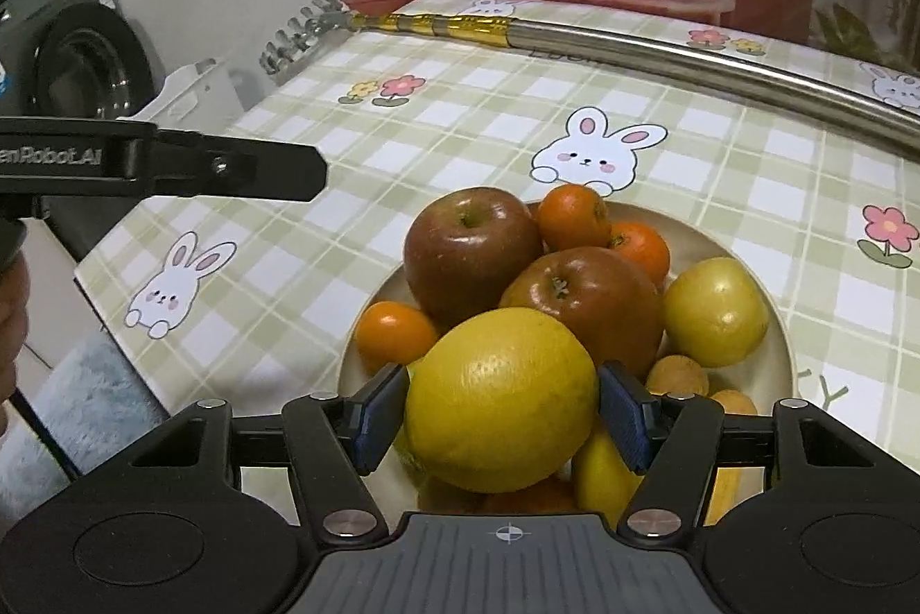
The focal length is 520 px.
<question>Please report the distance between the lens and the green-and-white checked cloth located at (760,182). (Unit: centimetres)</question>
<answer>30.7</answer>
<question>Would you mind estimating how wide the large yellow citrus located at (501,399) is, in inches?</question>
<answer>2.0</answer>
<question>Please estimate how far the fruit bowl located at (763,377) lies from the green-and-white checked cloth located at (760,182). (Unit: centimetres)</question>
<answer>15.5</answer>
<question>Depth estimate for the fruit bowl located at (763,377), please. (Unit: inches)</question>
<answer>7.9</answer>
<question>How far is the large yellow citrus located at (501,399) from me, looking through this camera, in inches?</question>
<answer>4.7</answer>
